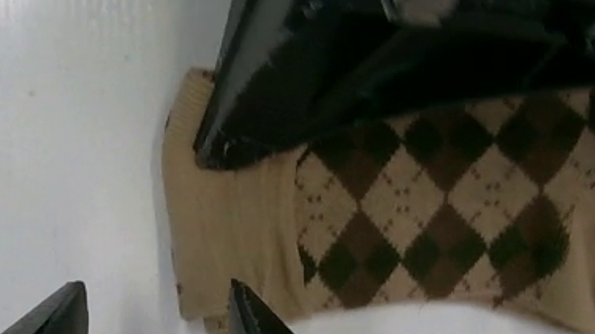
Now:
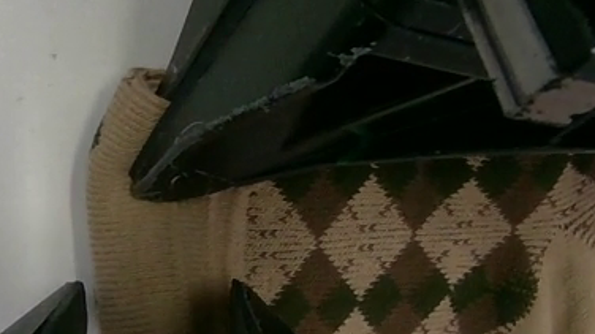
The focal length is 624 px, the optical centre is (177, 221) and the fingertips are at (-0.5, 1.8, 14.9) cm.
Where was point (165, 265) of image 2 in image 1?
[226, 225]
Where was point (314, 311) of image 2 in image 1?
[361, 266]
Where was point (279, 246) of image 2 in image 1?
[325, 209]
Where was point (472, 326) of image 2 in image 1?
[513, 282]
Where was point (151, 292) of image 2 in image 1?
[215, 247]
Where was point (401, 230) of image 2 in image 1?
[433, 193]
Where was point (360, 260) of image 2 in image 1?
[398, 221]
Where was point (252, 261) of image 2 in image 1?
[302, 223]
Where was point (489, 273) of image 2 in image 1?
[523, 231]
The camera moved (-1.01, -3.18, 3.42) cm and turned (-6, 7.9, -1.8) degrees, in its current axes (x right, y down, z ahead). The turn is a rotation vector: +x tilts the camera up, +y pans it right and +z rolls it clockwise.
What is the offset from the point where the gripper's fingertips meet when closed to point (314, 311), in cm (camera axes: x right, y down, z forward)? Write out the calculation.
Same point in image 1: (361, 266)
Lens distortion: small
Without the rotation = (361, 266) rotated by (6, -7.9, 1.8) degrees = (270, 204)
Disparity in y = 204 - 311 = -107 px
Pixels from centre = 204 - 221 = -17 px
Depth = (focal length * move down - pixels from centre * move ahead) / disparity = (624 * (-3.18) - (-17) * 3.42) / (-107) = (-1984.32 - (-58.14)) / (-107) = -1926.18 / (-107) = 18.0 cm
Right of the camera = (x - centre x) * depth / focal length = (314 - 177) * 18.0 / 624 = 4.0 cm
Down from the camera = (y - centre y) * depth / focal length = (311 - 221) * 18.0 / 624 = 2.6 cm
From the fingertips = (right, down, depth) - fingertips = (4.0, 2.6, 18.0) - (-0.5, 1.8, 14.9) = (4.5, 0.8, 3.1) cm
Between the fingers? no
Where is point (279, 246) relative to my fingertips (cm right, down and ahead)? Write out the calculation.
Same point in image 1: (325, 209)
Lens distortion: small
Without the rotation = (325, 209) rotated by (6, -7.9, 1.8) degrees = (238, 147)
Disparity in y = 147 - 246 = -99 px
Pixels from centre = 147 - 221 = -74 px
Depth = (focal length * move down - pixels from centre * move ahead) / disparity = (624 * (-3.18) - (-74) * 3.42) / (-99) = (-1984.32 - (-253.08)) / (-99) = -1731.24 / (-99) = 17.5 cm
Right of the camera = (x - centre x) * depth / focal length = (279 - 177) * 17.5 / 624 = 2.9 cm
Down from the camera = (y - centre y) * depth / focal length = (246 - 221) * 17.5 / 624 = 0.7 cm
From the fingertips = (right, down, depth) - fingertips = (2.9, 0.7, 17.5) - (-0.5, 1.8, 14.9) = (3.4, -1.1, 2.6) cm
Between the fingers? no
